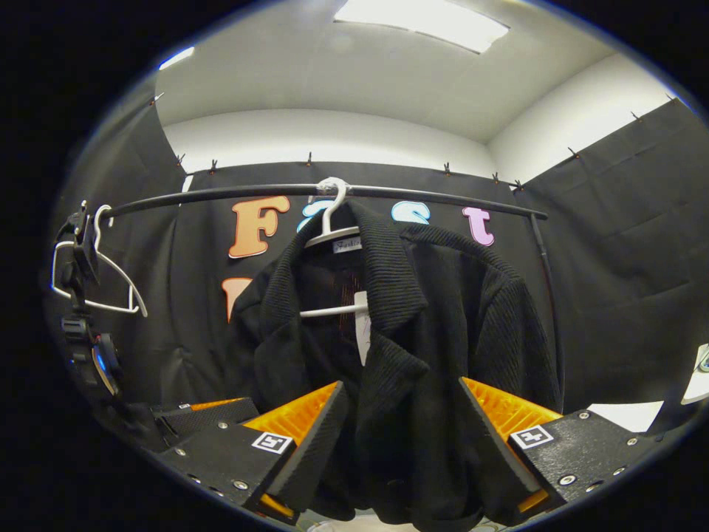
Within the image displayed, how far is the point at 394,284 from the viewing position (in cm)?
17.6

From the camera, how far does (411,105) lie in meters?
2.099

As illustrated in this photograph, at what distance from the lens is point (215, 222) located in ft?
3.171

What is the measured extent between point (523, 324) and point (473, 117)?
316.4cm

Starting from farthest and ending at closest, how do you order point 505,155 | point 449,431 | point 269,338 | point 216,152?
point 505,155
point 216,152
point 269,338
point 449,431

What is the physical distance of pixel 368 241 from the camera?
0.206 metres

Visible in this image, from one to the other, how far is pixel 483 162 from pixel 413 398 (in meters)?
3.222

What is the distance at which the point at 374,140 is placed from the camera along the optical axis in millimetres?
2172

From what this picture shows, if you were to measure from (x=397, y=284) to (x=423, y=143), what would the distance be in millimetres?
2758

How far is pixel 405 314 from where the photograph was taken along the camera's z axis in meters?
0.162

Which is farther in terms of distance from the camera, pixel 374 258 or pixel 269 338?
pixel 269 338

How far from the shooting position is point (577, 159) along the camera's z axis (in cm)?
71.0

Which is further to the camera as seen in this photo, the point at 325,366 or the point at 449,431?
the point at 325,366

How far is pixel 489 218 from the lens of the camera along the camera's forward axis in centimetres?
106.3

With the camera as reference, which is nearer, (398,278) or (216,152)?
(398,278)

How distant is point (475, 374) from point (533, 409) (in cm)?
8.4

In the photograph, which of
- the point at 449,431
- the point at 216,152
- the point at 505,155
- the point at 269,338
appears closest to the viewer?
the point at 449,431

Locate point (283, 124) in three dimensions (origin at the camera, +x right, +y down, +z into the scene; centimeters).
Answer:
(-83.5, -166.8, 199.0)

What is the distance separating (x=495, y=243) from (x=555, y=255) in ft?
1.275

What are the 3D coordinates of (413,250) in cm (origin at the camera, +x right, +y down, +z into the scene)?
(5.1, -1.5, 19.9)

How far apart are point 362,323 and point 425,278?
91 millimetres

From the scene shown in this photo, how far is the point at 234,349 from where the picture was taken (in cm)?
28.2

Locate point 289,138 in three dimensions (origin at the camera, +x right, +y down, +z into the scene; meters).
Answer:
(-0.717, -1.425, 1.980)
